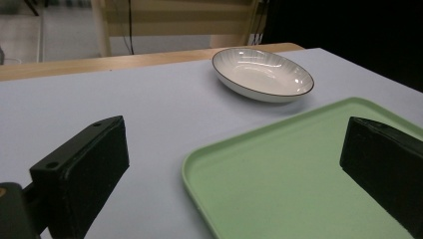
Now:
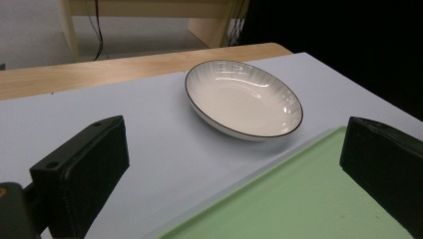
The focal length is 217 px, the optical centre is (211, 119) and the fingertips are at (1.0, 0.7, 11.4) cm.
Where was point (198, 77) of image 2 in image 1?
[222, 59]
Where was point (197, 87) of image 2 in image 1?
[221, 66]
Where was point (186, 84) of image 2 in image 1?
[212, 60]
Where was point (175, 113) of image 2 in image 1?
[203, 84]
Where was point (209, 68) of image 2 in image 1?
[231, 53]
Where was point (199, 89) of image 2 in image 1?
[223, 68]
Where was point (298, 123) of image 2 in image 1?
[310, 88]
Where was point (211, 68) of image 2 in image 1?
[233, 53]
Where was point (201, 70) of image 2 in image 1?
[224, 54]
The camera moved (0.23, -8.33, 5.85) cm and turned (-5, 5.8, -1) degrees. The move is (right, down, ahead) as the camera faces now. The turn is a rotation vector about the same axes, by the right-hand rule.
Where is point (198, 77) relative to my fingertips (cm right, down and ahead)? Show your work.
Same point in image 1: (222, 59)
Lens distortion: small
Without the rotation = (222, 59) rotated by (5, -5.8, 1) degrees = (201, 38)
Shift in y = 38 - 77 = -39 px
Pixels from centre = 38 - 119 = -81 px
Depth = (focal length · move down - pixels from centre · move ahead) / shift = (217 · (-8.33) - (-81) · 5.85) / (-39) = (-1807.61 - (-473.85)) / (-39) = -1333.76 / (-39) = 34.2 cm
Right of the camera ≈ -2.2 cm
Down from the camera ≈ -6.8 cm
From the fingertips = (right, down, depth) - fingertips = (-2.2, -6.8, 34.2) - (1.0, 0.7, 11.4) = (-3.2, -7.5, 22.8) cm
Between the fingers? no
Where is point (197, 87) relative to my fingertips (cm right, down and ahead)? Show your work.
Same point in image 1: (221, 66)
Lens distortion: small
Without the rotation = (221, 66) rotated by (5, -5.8, 1) degrees = (200, 45)
Shift in y = 45 - 87 = -42 px
Pixels from centre = 45 - 119 = -74 px
Depth = (focal length · move down - pixels from centre · move ahead) / shift = (217 · (-8.33) - (-74) · 5.85) / (-42) = (-1807.61 - (-432.9)) / (-42) = -1374.71 / (-42) = 32.7 cm
Right of the camera = (x - centre x) · depth / focal length = (197 - 211) · 32.7 / 217 = -2.1 cm
Down from the camera = (y - centre y) · depth / focal length = (87 - 119) · 32.7 / 217 = -4.8 cm
From the fingertips = (right, down, depth) - fingertips = (-2.1, -4.8, 32.7) - (1.0, 0.7, 11.4) = (-3.1, -5.5, 21.3) cm
Between the fingers? no
